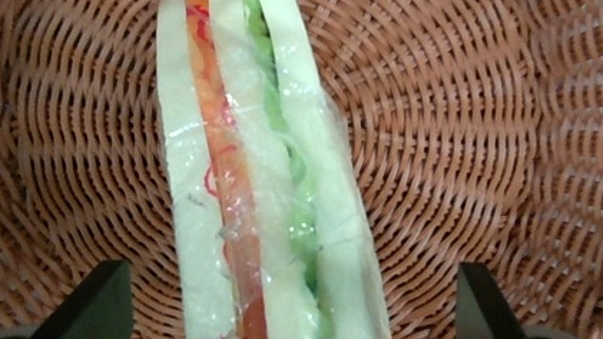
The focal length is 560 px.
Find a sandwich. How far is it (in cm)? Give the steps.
Position in the image: (272, 216)
Edges: (173, 213), (358, 193)
Size in pixels = sqrt((358 - 173)^2 + (213 - 193)^2) = 186 px
True size ≈ 5.1 cm
Distance = focal length * true size / size in pixels = 560 * 5.1 / 186 = 15.4 cm
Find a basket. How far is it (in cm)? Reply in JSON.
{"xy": [522, 73], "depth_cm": 22.3}
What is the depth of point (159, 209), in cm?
23.1
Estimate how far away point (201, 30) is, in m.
0.182
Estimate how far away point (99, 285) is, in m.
0.132
